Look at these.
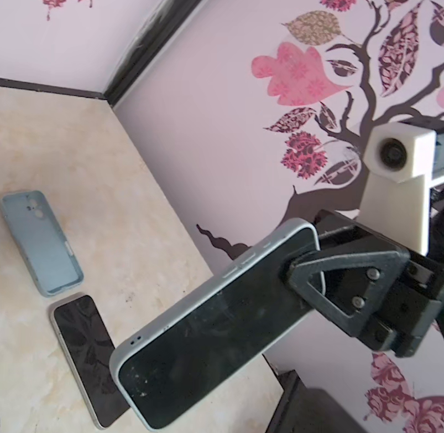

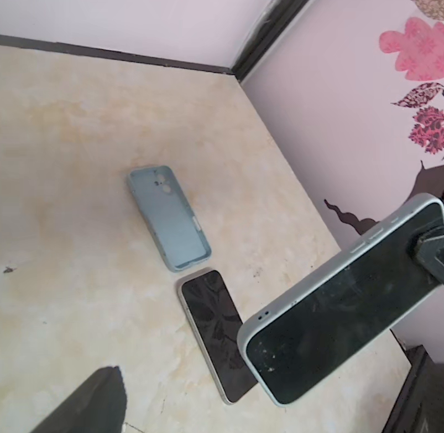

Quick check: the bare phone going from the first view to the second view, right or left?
Right.
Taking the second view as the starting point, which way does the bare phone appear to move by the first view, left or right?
Left.
